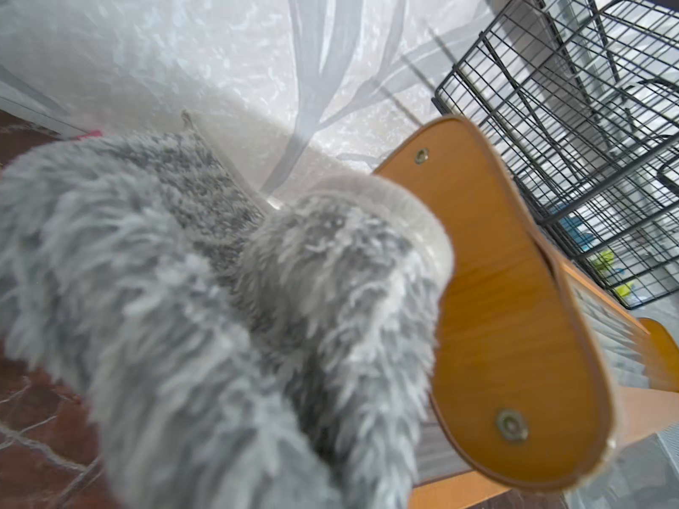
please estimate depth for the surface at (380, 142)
about 40.7 cm

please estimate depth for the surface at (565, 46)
about 29.1 cm

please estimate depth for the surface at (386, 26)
about 29.0 cm

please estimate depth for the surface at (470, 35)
about 31.4 cm

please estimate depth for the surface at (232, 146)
about 36.6 cm

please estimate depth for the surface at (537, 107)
about 35.7 cm

